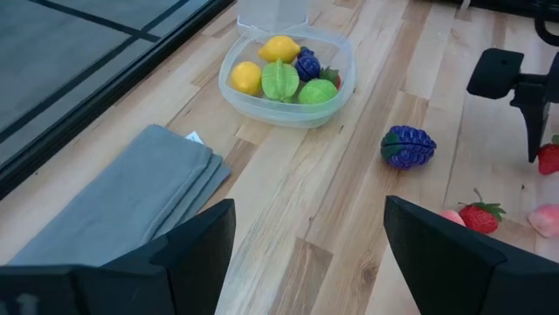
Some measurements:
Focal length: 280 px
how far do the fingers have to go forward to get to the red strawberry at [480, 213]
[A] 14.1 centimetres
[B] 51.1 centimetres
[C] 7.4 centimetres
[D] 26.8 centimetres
A
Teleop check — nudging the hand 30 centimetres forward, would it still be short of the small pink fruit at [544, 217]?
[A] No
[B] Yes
A
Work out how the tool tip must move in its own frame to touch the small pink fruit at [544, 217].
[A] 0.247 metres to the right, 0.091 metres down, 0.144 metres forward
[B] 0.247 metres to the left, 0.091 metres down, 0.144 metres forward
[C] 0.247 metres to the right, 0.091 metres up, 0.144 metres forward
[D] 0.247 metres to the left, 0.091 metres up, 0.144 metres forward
A
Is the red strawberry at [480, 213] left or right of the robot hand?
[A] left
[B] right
B
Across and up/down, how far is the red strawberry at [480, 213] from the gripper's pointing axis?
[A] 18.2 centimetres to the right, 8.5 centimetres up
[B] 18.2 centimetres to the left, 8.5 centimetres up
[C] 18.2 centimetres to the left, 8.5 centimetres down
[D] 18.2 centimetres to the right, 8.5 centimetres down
D
